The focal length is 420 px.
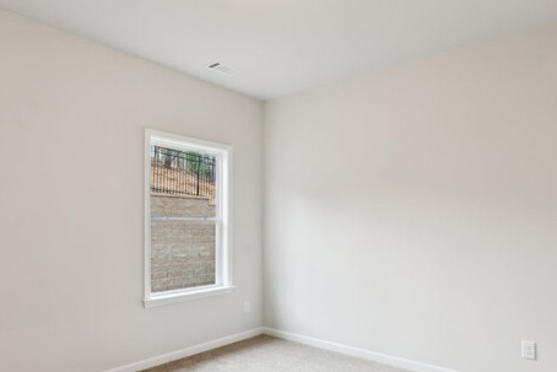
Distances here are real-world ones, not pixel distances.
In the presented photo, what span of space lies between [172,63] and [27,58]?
108 cm

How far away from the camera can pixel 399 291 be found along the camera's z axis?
3468mm

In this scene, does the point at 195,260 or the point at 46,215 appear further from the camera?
the point at 195,260

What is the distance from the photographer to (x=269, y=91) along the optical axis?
4466mm

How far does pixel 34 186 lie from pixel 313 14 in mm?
2263

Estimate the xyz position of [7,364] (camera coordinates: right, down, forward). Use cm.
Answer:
(-179, 119, 290)

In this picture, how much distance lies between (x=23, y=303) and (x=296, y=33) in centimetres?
270

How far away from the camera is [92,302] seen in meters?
3.32

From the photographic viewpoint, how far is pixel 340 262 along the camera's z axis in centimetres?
393

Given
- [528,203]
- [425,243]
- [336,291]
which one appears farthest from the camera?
[336,291]

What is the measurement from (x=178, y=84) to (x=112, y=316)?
2.10m

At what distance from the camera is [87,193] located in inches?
132

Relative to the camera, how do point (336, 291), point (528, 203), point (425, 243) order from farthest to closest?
1. point (336, 291)
2. point (425, 243)
3. point (528, 203)

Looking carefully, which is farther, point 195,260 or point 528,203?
point 195,260

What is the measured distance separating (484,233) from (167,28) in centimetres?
278

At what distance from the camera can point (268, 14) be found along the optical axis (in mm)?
2920

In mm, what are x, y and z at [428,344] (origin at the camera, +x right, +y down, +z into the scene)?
(1236, 1302, 3245)

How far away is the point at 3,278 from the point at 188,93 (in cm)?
211

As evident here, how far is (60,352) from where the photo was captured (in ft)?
10.3

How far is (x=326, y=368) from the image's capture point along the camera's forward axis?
135 inches

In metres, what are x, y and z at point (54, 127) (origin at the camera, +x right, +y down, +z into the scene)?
(-1.60, -0.42, 3.22)

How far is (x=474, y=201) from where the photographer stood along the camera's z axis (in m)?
3.07
